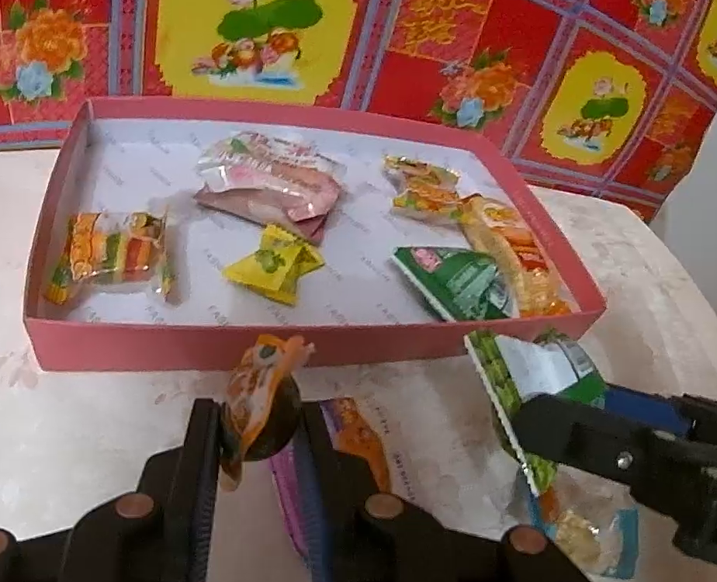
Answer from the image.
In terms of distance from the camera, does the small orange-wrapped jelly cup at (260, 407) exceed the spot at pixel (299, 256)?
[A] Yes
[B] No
B
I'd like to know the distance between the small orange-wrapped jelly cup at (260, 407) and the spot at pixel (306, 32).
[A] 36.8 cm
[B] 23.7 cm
B
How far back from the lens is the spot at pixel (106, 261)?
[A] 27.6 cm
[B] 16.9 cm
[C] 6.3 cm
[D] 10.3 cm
B
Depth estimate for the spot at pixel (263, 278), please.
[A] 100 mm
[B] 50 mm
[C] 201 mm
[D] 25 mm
C
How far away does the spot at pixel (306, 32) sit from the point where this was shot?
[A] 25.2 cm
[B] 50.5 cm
A
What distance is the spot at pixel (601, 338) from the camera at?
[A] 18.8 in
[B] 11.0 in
B
